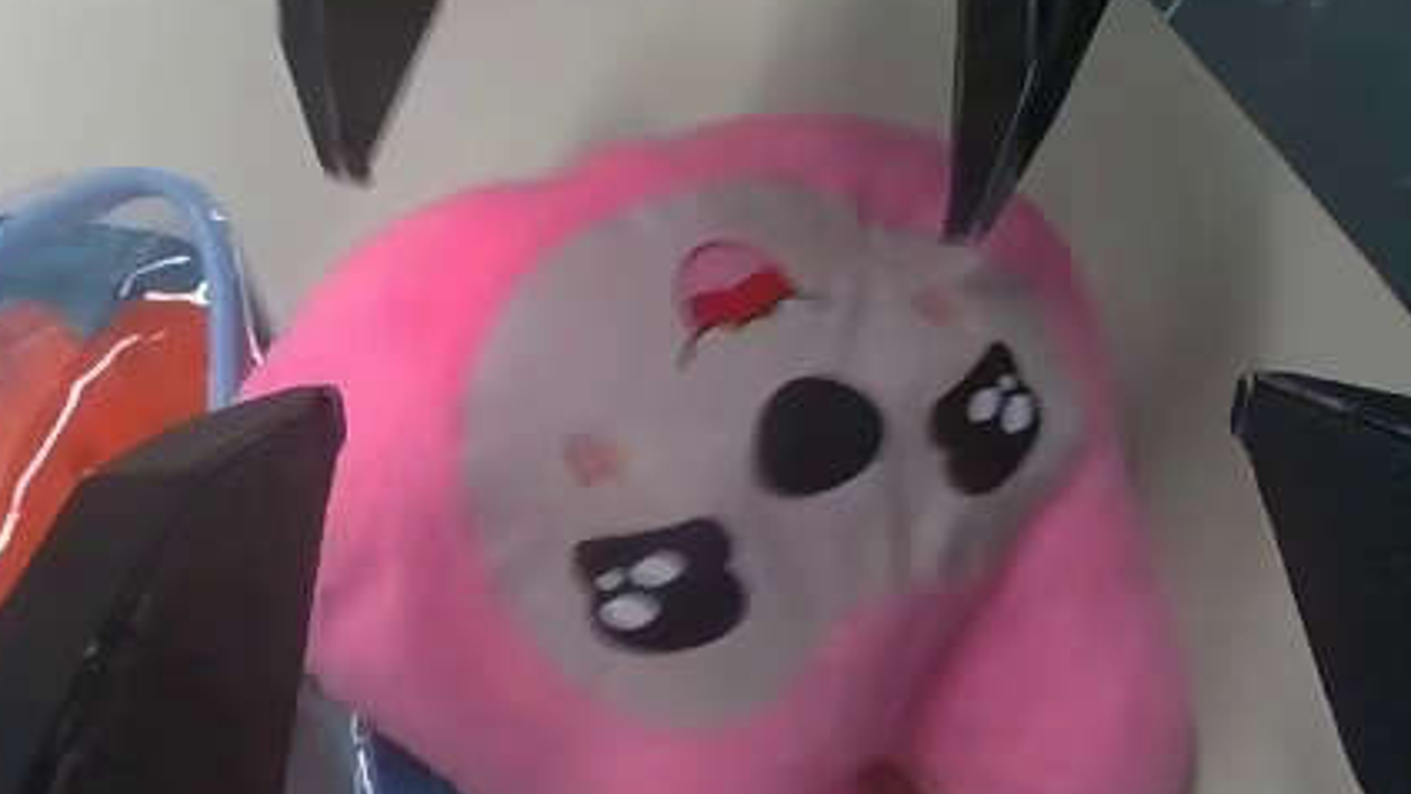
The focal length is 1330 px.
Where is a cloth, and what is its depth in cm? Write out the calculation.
Pixel: (735, 508)
Edges: (354, 710), (1133, 513)
Apparent size = sqrt((1133 - 354)**2 + (710 - 513)**2) = 804 px
Actual size ~ 9.0 cm
Depth = focal length * actual size / apparent size = 1330 * 9.0 / 804 = 14.9 cm
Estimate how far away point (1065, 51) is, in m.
0.12
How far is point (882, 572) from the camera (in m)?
0.14
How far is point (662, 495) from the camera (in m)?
0.14
